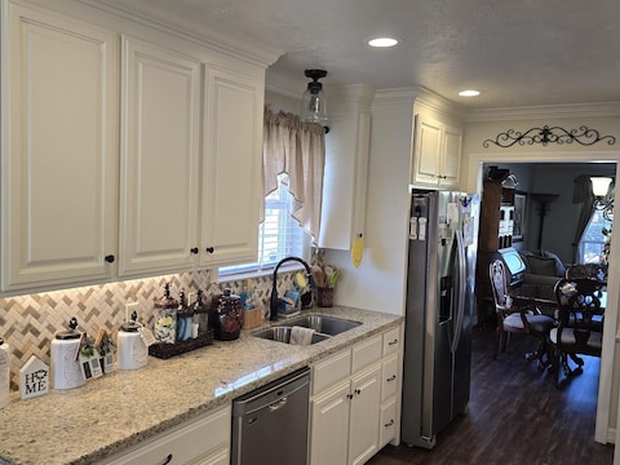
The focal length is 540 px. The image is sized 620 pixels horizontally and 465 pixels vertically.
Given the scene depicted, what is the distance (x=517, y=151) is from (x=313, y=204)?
5.88 feet

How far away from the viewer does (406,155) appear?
358 cm

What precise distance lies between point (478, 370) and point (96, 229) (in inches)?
182

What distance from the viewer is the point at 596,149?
402 cm

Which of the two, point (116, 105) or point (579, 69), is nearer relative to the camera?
point (116, 105)

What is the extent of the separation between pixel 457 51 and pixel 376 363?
1.85 meters

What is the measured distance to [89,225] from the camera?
1.84m

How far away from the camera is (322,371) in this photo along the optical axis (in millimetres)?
2749

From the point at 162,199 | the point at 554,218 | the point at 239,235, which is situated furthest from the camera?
the point at 554,218

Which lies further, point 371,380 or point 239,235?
point 371,380

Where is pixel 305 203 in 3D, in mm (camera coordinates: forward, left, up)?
(3532, 32, 189)

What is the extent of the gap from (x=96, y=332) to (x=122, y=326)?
0.11 m

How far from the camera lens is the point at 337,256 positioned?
389 centimetres

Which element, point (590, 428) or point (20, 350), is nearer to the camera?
point (20, 350)

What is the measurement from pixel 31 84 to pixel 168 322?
1.23 m

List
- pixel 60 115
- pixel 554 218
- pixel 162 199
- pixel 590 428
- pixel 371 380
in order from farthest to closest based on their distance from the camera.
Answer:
pixel 554 218
pixel 590 428
pixel 371 380
pixel 162 199
pixel 60 115

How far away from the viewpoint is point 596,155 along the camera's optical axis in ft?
13.1

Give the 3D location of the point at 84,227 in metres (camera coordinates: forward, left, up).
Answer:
(1.83, 0.78, 0.02)

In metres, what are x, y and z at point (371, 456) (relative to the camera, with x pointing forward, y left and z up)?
(3.42, -0.38, -1.40)

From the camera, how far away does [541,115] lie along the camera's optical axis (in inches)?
164

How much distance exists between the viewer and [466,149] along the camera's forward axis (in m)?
4.48

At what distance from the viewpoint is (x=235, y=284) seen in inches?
124

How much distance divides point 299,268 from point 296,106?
1.08m
